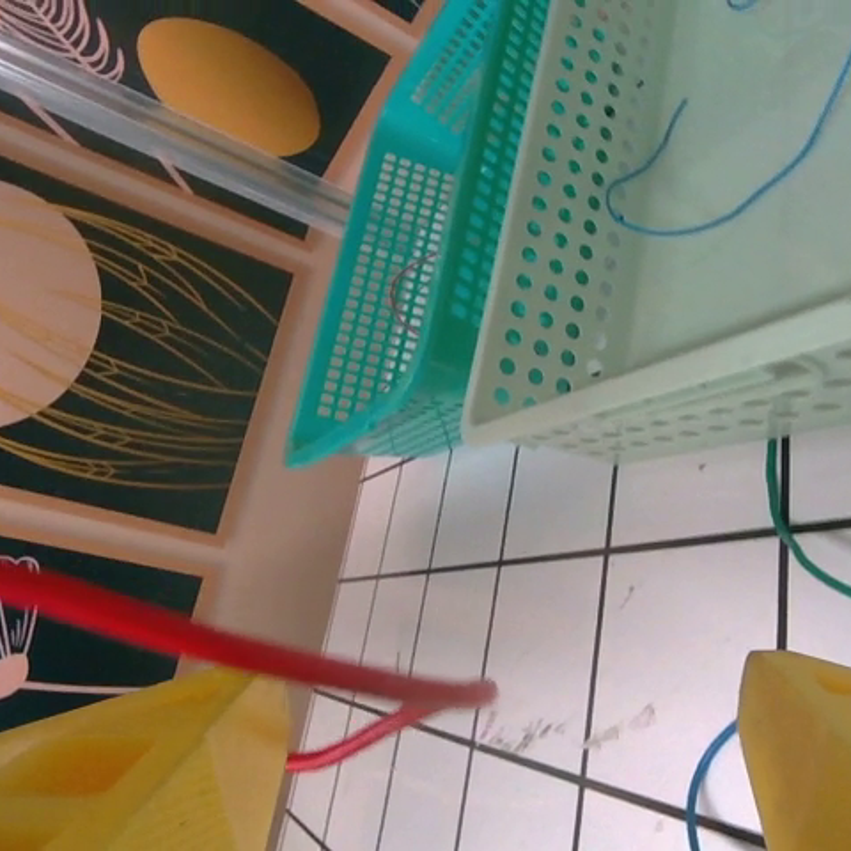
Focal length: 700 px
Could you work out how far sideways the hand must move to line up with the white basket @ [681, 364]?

right: 4.8 cm

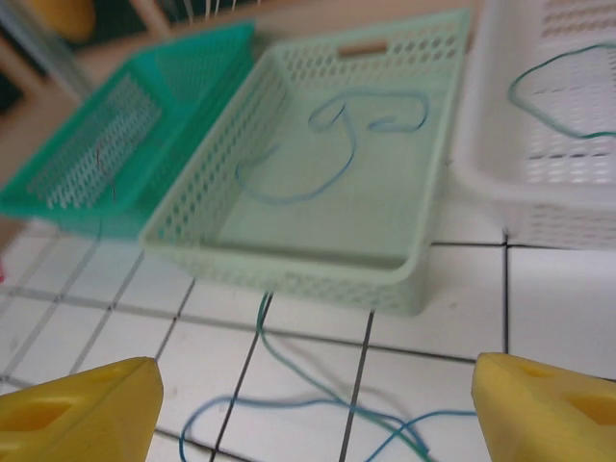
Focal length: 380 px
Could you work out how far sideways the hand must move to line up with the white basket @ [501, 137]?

right: 16.6 cm

